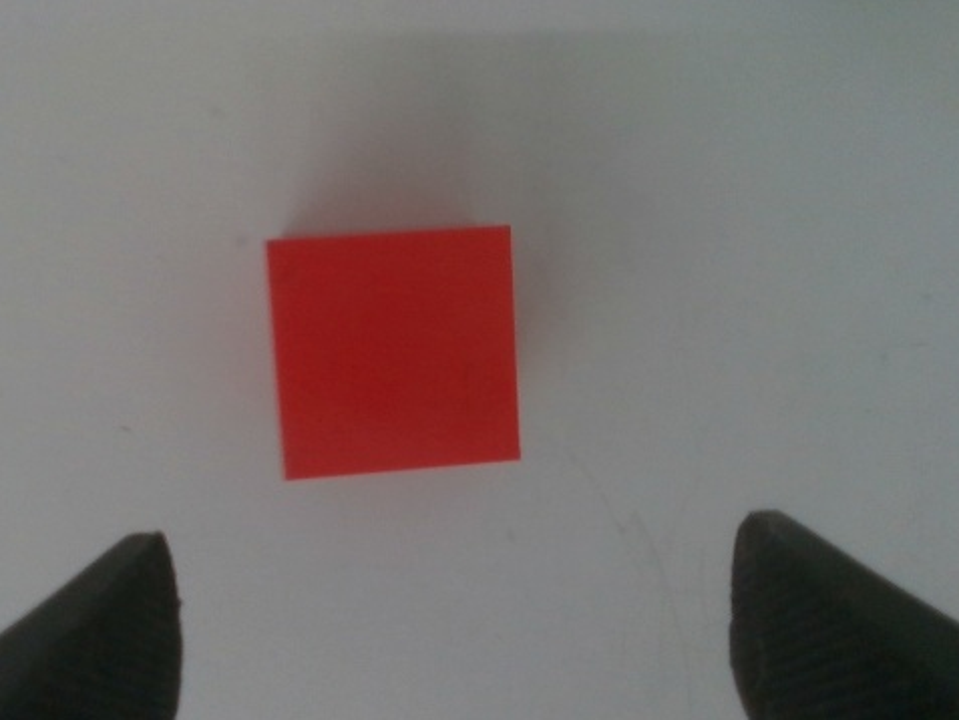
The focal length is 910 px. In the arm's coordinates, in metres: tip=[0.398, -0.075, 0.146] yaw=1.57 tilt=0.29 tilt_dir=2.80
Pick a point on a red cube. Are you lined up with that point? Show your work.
Red cube: pixel (393, 348)
Spot straight below the gripper: (428, 468)
Error right in the image: about -0.006 m
Error up in the image: about 0.024 m
Image right, in the arm's axes = (cos(yaw), sin(yaw)) = (cos(1.57), sin(1.57)) = (0.001, 1.000)
Image up, in the arm's axes = (-sin(yaw), cos(yaw)) = (-1.000, 0.001)
Move = error right * image right + error up * image up = -0.006 * (0.001, 1.000) + 0.024 * (-1.000, 0.001) = (-0.024, -0.006) m
Goal = tip + move = (0.398, -0.075) + (-0.024, -0.006) = (0.374, -0.081) m
Length of the move = sqrt((-0.024)^2 + (-0.006)^2) = 0.025 m
Lined up (within 0.02 m)? 0.025 >= 0.02, so no
